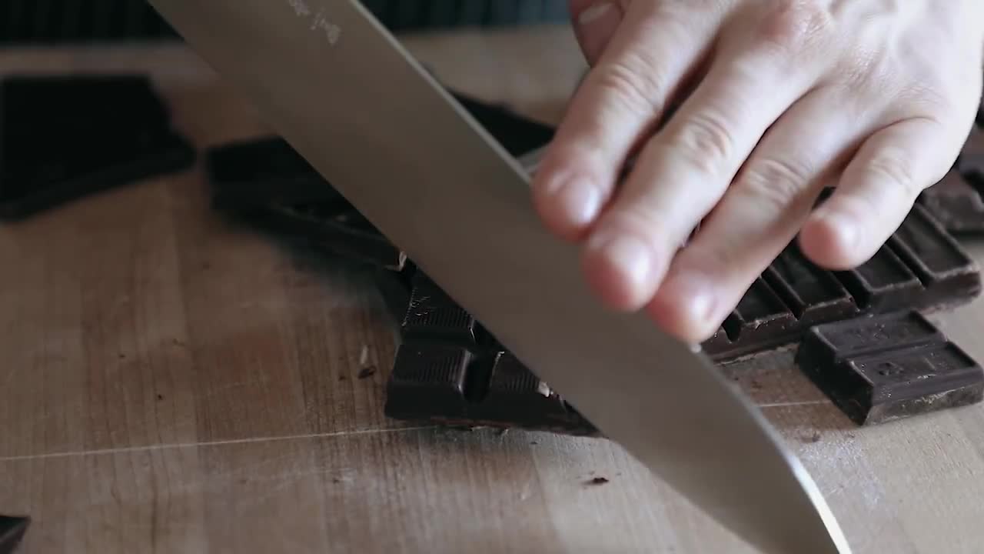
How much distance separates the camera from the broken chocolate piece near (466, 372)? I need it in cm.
41.0 cm.
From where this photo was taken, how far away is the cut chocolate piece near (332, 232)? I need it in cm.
45.8 cm.
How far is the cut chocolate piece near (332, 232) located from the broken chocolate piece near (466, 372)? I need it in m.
0.073 m.
